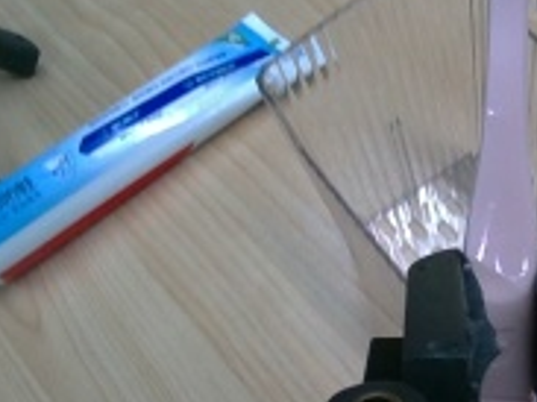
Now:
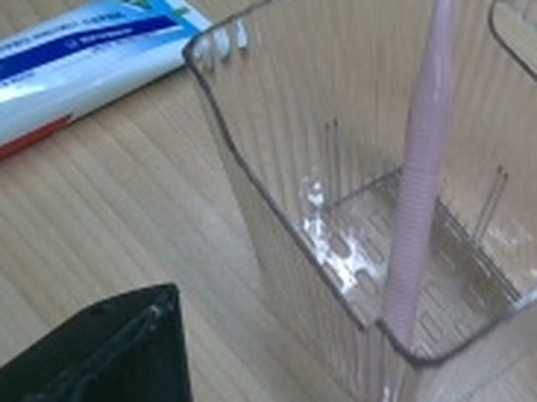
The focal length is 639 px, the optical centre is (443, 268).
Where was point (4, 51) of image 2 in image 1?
[140, 98]
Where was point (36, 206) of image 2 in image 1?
[174, 220]
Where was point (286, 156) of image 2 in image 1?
[358, 155]
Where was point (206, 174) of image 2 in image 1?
[303, 179]
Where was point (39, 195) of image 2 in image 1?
[175, 211]
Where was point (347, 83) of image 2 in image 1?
[402, 85]
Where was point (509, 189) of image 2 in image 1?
out of view
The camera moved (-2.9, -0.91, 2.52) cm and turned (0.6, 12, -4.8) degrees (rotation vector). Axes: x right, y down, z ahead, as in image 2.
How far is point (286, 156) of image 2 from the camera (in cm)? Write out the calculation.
Match in image 1: (358, 155)
Lens distortion: small
Corrected for the turn = (358, 155) rotated by (-0.6, -12, 4.8) degrees = (226, 144)
Shift in x = 226 - 286 = -60 px
Pixels from centre = 226 - 443 = -217 px
Depth = (focal length * move right - pixels from centre * move ahead) / shift = (639 * (-2.9) - (-217) * 2.52) / (-60) = (-1853.1 - (-546.84)) / (-60) = -1306.26 / (-60) = 21.8 cm
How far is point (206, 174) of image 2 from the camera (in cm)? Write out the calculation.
Match in image 1: (303, 179)
Lens distortion: small
Corrected for the turn = (303, 179) rotated by (-0.6, -12, 4.8) degrees = (163, 162)
Shift in x = 163 - 206 = -43 px
Pixels from centre = 163 - 443 = -280 px
Depth = (focal length * move right - pixels from centre * move ahead) / shift = (639 * (-2.9) - (-280) * 2.52) / (-43) = (-1853.1 - (-705.6)) / (-43) = -1147.5 / (-43) = 26.7 cm
